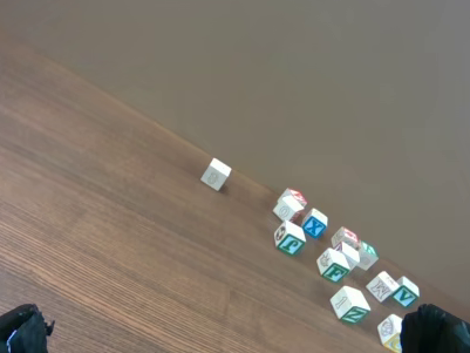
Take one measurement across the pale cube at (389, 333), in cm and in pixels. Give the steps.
Real size ~ 4.2 cm
Edges: (389, 349), (390, 314)
Size in pixels = sqrt((390 - 389)**2 + (349 - 314)**2) = 35 px
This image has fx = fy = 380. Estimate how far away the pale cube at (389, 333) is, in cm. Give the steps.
Depth = focal length * real size / size in pixels = 380 * 4.2 / 35 = 45.6 cm
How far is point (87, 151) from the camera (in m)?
0.443
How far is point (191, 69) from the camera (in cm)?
58.1
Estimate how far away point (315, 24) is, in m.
0.538
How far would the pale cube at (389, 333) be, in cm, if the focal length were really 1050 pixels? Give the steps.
Depth = focal length * real size / size in pixels = 1050 * 4.2 / 35 = 126.0 cm
